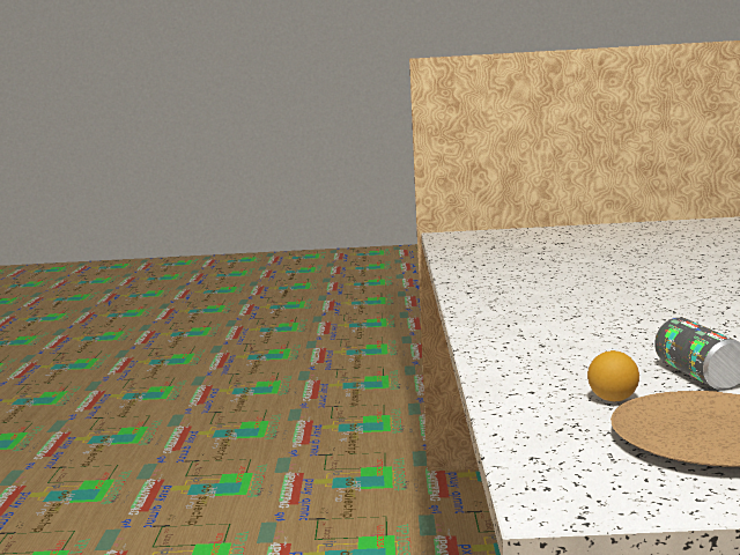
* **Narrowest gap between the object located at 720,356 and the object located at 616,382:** 8.0 centimetres
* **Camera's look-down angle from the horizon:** 13 deg
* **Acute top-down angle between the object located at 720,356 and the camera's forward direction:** 13 deg
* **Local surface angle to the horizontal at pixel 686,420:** 0 deg
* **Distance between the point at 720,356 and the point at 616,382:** 14.4 centimetres
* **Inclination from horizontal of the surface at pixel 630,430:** 21 deg
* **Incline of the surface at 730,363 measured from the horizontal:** 90 deg
